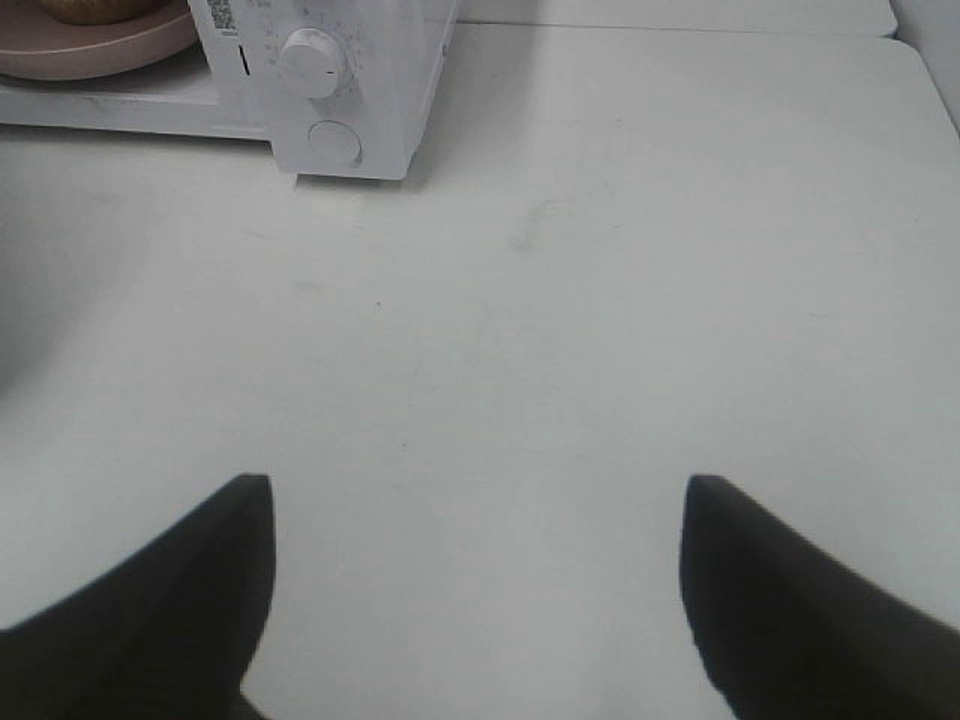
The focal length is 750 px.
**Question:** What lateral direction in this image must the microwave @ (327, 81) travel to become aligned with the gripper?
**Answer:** right

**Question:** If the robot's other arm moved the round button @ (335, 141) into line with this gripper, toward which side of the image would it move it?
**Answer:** right

